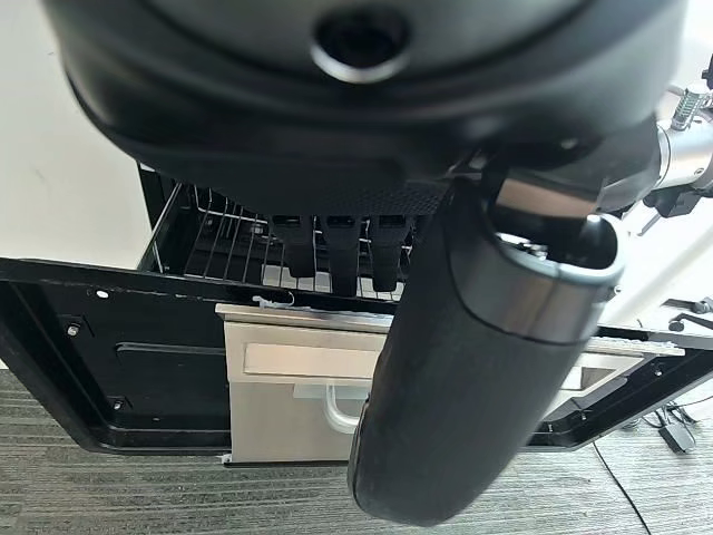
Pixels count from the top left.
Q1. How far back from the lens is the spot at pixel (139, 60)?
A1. 5 centimeters

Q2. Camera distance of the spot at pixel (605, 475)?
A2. 82 centimeters

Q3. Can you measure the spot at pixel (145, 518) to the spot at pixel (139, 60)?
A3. 72 centimeters

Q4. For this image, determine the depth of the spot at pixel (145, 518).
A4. 53 centimeters

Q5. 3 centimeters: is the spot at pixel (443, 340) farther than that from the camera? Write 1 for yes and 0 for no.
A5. 1

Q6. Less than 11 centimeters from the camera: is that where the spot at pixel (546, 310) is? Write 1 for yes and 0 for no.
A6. 1

